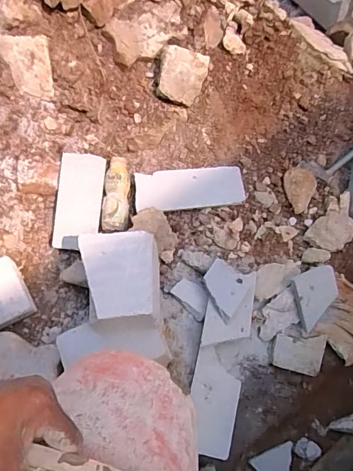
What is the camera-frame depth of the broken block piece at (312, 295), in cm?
98.3
